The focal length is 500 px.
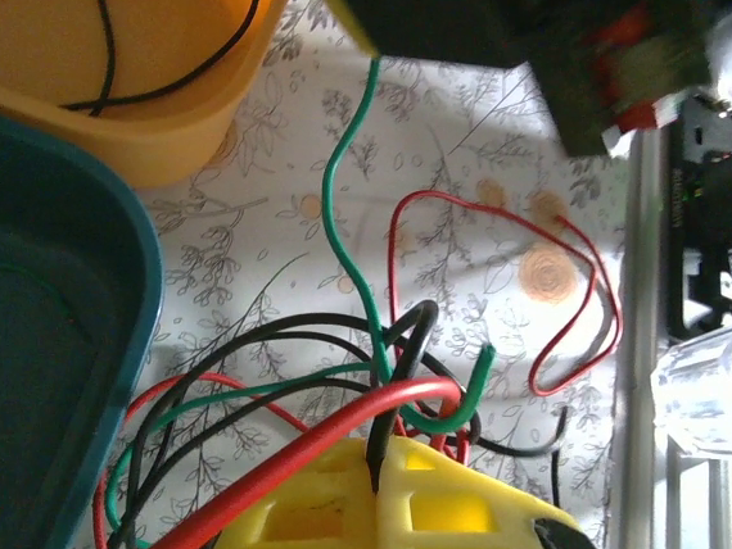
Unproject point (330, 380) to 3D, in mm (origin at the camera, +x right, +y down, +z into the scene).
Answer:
(-16, 47, 219)

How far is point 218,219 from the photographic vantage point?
23.1 centimetres

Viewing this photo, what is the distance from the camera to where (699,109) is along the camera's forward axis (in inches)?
14.29

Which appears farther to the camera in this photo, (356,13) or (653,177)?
(653,177)

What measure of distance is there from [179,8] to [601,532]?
339mm

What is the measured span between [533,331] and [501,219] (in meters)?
0.07

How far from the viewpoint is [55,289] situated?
19.5 centimetres

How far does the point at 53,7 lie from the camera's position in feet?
0.76

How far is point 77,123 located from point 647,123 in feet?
0.52

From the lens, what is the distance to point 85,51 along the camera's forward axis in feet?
0.76

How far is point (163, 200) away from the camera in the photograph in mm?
226

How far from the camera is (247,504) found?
0.207 ft

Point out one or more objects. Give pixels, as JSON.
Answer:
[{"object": "black cable", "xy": [405, 341]}, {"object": "thick red cable", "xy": [274, 470]}]

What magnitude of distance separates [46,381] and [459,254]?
0.20 m

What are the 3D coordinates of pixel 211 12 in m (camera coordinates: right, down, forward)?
(-0.080, -0.136, 0.260)

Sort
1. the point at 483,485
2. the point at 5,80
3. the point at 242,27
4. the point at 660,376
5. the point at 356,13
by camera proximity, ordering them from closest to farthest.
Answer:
the point at 483,485
the point at 356,13
the point at 5,80
the point at 242,27
the point at 660,376

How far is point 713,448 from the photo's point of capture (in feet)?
0.84

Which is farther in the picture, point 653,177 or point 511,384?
point 653,177
